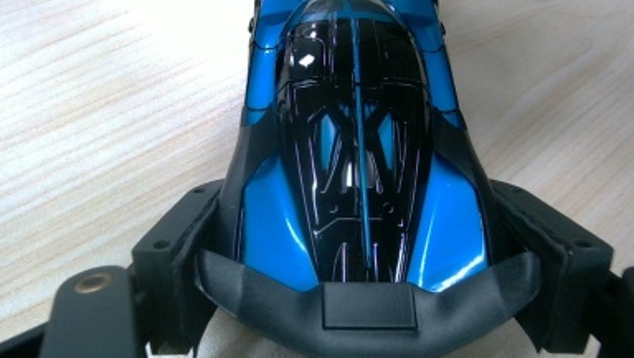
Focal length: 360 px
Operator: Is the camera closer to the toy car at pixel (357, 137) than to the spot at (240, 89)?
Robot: Yes.
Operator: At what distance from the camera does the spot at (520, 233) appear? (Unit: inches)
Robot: Approximately 2.8 in.
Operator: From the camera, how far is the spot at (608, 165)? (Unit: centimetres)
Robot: Approximately 12.1 cm.
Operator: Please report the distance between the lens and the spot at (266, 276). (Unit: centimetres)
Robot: Approximately 6.4 cm.
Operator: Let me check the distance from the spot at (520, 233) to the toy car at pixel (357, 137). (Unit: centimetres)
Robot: Approximately 3.8 cm.
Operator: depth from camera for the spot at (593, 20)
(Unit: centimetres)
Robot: Approximately 16.0 cm.
